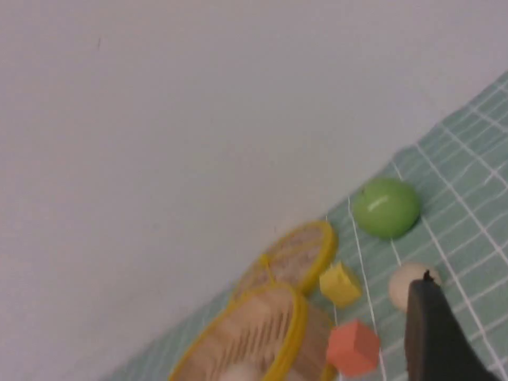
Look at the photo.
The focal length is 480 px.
(1) Which has the larger distance to the camera, the yellow foam cube at (339, 283) or the orange foam cube at (353, 347)?
Solution: the yellow foam cube
(2) Hey, how wide's the yellow foam cube at (339, 283)?
Solution: about 1.4 inches
